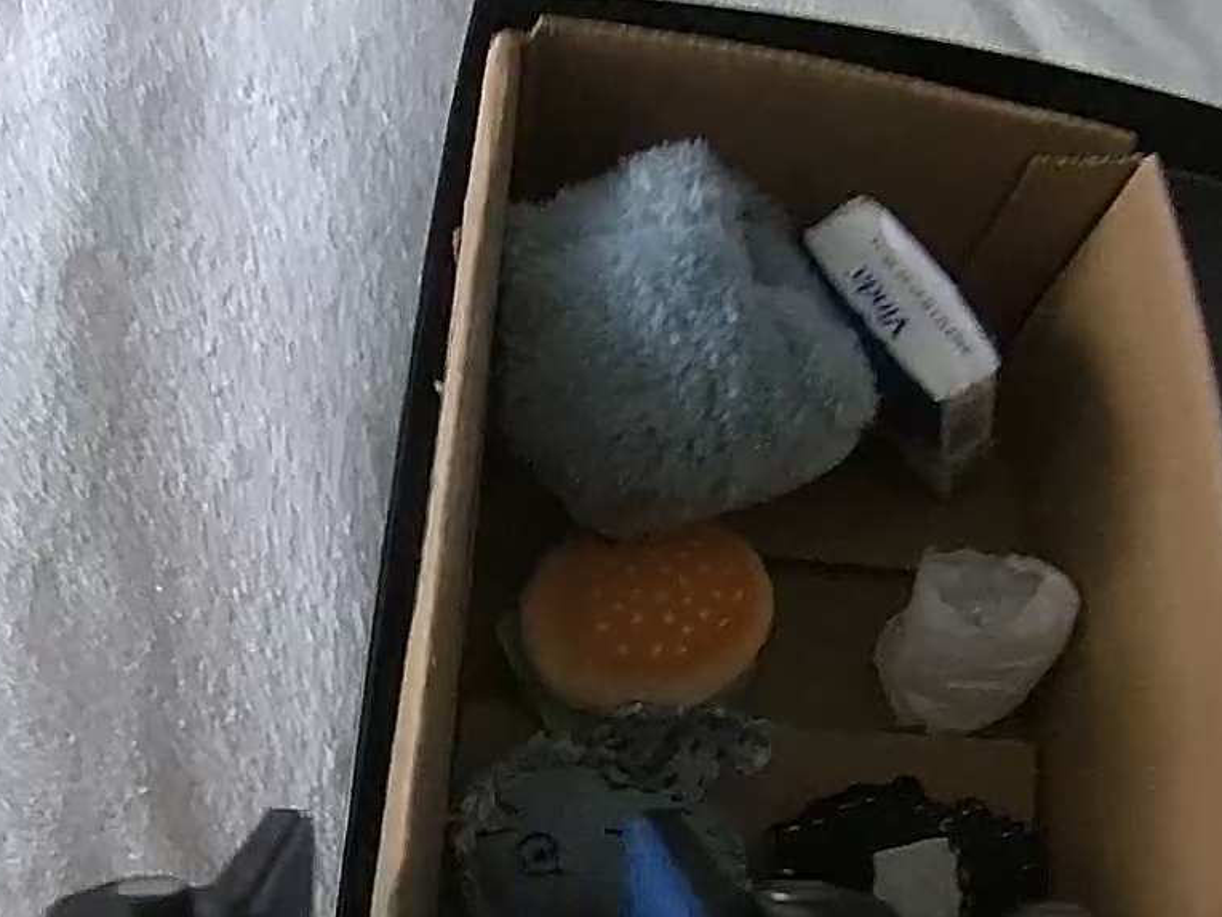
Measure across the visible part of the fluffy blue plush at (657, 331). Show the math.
Actual size ≈ 6.6 cm
Opposite edges: (595, 182), (733, 509)
Apparent size = sqrt((733 - 595)^2 + (509 - 182)^2) = 355 px
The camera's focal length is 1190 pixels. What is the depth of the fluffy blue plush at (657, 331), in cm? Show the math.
Depth = focal length * actual size / apparent size = 1190 * 6.6 / 355 = 22.1 cm
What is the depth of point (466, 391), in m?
0.192
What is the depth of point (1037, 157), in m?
0.231
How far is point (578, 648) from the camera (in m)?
0.235
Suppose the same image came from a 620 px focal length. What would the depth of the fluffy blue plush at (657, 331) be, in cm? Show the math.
Depth = focal length * actual size / apparent size = 620 * 6.6 / 355 = 11.5 cm
